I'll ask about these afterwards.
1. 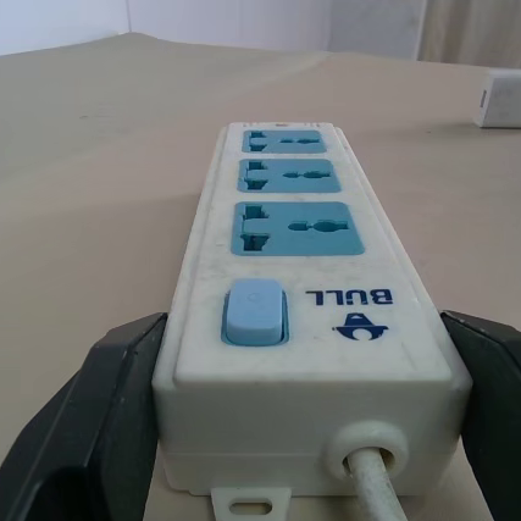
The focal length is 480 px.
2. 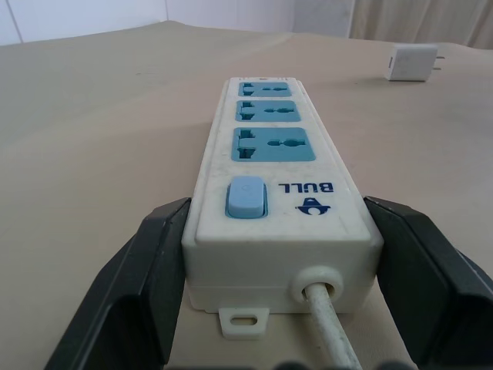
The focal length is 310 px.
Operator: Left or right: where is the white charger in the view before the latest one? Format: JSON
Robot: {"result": "right"}
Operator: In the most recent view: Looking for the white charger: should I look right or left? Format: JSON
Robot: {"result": "right"}
